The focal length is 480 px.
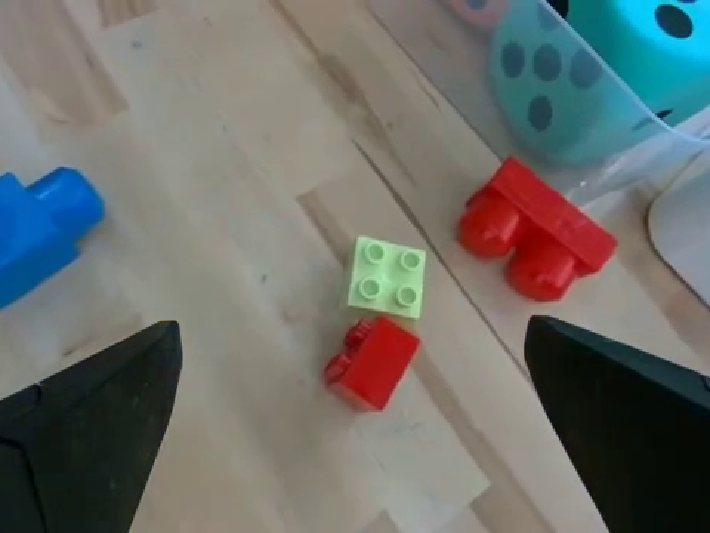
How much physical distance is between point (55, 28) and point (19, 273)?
136 mm

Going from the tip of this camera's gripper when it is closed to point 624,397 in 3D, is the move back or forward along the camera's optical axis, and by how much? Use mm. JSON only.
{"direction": "back", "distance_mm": 28}

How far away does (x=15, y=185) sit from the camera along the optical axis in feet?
0.56

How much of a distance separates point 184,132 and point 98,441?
189mm

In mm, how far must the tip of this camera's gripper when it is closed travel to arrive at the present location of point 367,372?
75

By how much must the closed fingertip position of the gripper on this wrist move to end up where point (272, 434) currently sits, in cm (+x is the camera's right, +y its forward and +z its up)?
(-3.7, 8.7, -5.1)

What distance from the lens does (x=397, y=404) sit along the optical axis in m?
0.21

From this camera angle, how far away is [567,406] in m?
0.10

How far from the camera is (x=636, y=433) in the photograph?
79 millimetres

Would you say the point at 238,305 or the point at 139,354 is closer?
the point at 139,354

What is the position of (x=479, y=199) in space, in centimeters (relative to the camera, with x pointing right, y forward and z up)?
(5.9, 23.2, 3.2)

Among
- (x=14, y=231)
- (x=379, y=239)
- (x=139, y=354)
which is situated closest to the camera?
(x=139, y=354)

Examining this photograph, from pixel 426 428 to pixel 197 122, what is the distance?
0.589ft

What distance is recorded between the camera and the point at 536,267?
0.742ft

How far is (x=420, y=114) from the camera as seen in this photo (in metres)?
0.26

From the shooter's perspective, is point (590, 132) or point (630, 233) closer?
point (590, 132)

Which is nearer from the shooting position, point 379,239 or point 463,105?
point 379,239

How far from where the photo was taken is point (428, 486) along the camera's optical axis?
20.5cm

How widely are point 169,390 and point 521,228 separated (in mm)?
179

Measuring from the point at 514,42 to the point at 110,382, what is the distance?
0.721 ft

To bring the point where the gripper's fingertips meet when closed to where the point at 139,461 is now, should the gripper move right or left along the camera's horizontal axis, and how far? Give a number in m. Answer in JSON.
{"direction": "left", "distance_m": 0.042}

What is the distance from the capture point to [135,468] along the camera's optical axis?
0.269 feet

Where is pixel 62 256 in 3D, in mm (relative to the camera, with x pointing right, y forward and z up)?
(-120, 189, 4)

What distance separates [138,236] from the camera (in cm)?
20.8

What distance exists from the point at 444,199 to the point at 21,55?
22.1 centimetres

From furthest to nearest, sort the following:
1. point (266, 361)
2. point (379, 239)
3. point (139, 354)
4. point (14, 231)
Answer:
1. point (379, 239)
2. point (266, 361)
3. point (14, 231)
4. point (139, 354)

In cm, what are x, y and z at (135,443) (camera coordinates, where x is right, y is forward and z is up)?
(-3.9, 8.2, -3.1)
